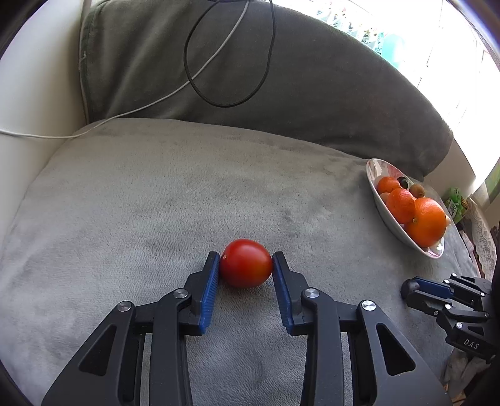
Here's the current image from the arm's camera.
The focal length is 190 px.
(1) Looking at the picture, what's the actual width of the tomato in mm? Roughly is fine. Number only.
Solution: 31
